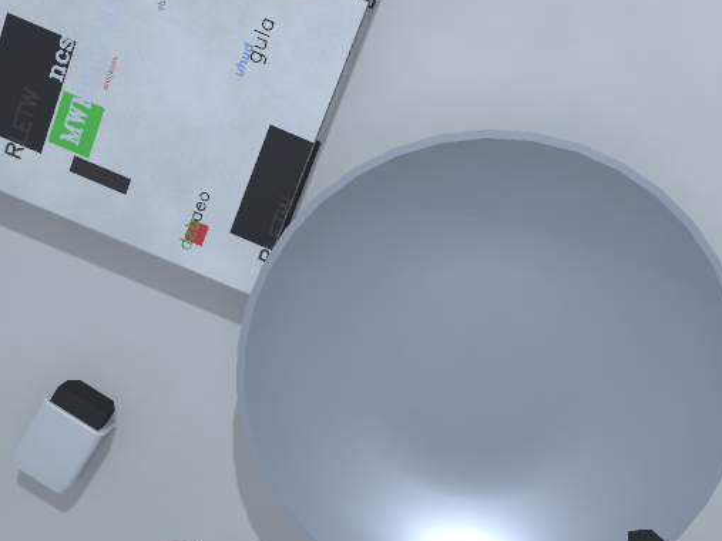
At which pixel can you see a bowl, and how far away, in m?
(490, 370), 0.285 m

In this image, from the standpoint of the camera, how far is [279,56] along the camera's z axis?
0.26m

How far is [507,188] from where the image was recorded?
10.13 inches

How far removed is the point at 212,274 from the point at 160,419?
7.8cm

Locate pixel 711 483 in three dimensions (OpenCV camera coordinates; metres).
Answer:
(0.131, 0.080, 0.249)

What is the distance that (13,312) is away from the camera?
0.31 meters

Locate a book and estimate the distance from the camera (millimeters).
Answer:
[138, 43], 263 millimeters

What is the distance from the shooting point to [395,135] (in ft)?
0.90

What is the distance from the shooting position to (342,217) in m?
0.26

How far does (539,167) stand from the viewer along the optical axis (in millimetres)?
245

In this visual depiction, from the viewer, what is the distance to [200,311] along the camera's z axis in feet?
0.98

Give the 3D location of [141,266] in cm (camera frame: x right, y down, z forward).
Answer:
(-9.2, -0.2, 29.9)

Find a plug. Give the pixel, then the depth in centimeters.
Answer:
(64,434), 30.2 centimeters

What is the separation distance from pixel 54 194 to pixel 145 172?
3.8 centimetres

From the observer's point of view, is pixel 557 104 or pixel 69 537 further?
pixel 69 537

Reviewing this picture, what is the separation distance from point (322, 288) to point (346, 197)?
0.04 meters

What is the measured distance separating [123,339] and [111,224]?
0.183ft

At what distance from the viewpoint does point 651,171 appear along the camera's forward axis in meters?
0.26
